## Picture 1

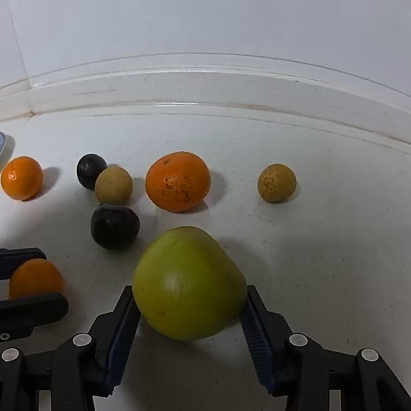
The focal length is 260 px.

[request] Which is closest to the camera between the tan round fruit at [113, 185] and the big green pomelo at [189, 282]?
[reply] big green pomelo
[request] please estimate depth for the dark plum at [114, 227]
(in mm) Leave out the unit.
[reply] 140
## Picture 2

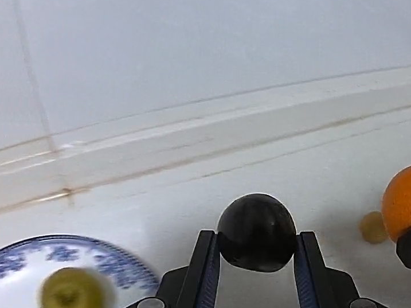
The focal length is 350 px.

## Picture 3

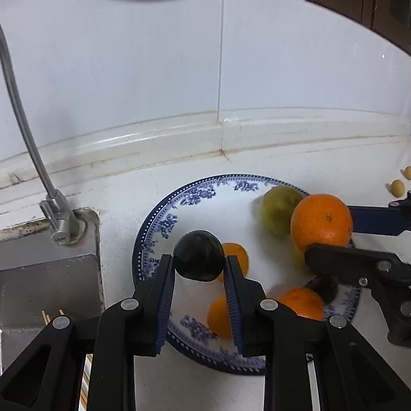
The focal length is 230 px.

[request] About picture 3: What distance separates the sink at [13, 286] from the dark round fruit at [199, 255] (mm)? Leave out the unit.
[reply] 241
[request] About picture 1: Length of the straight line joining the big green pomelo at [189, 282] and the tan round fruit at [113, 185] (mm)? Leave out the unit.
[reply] 102
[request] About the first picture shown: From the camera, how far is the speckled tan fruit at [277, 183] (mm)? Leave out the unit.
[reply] 158
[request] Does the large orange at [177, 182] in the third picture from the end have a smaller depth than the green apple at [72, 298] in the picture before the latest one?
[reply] Yes.
